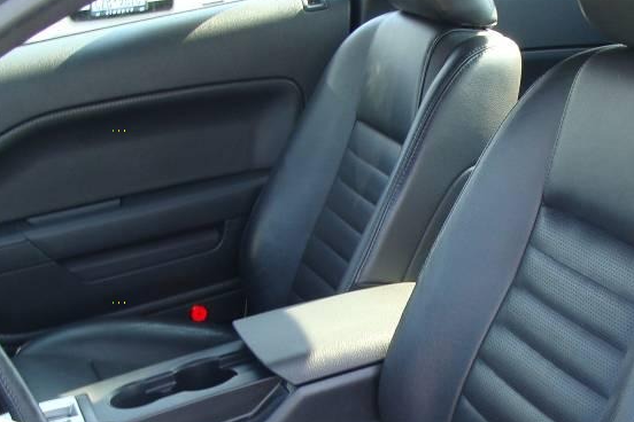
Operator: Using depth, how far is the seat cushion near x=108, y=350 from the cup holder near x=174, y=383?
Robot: About 39 centimetres apart.
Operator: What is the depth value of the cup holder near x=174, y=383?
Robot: About 236 centimetres.
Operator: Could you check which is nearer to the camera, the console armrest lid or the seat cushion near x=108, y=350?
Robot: Should be the console armrest lid.
